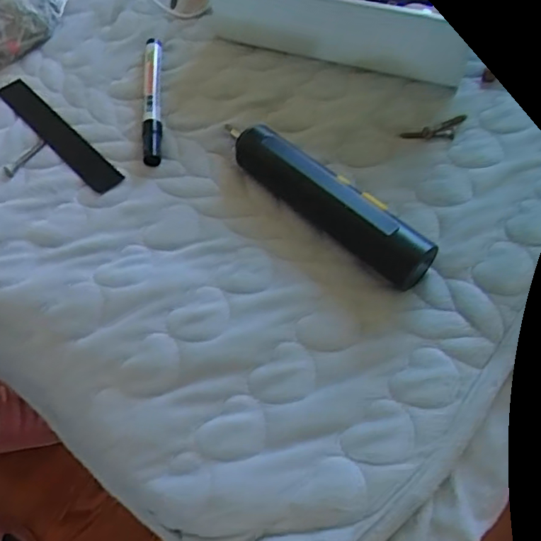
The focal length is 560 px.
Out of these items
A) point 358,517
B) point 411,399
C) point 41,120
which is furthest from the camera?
point 41,120

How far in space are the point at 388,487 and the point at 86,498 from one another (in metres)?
0.539

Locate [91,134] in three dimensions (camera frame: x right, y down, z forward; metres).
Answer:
(-0.143, -0.109, 0.445)

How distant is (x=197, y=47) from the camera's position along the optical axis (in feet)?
1.604

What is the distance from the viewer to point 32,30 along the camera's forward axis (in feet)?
1.606

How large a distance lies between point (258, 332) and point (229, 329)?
0.018 metres

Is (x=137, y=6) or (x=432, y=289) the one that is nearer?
(x=432, y=289)

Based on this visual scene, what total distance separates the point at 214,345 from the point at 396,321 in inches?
4.54

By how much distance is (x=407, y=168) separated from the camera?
0.413m

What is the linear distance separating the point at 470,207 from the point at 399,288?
0.085m

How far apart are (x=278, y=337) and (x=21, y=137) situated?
26.8cm

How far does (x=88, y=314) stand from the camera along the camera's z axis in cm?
35.6

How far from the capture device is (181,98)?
0.463 meters

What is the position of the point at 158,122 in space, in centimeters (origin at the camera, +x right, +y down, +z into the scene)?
(-8.7, -11.5, 43.3)

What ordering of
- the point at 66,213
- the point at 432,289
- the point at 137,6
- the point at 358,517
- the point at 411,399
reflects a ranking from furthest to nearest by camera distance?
1. the point at 137,6
2. the point at 66,213
3. the point at 432,289
4. the point at 411,399
5. the point at 358,517

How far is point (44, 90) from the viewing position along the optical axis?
46.8cm

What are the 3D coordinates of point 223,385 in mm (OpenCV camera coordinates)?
(-28, 69, 334)

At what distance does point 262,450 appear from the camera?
317 millimetres

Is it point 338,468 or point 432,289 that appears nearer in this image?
point 338,468

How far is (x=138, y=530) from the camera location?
0.697 m

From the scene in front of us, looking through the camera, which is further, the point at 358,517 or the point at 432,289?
the point at 432,289

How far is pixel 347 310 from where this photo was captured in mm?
360

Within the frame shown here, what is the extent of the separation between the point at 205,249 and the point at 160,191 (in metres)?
0.065
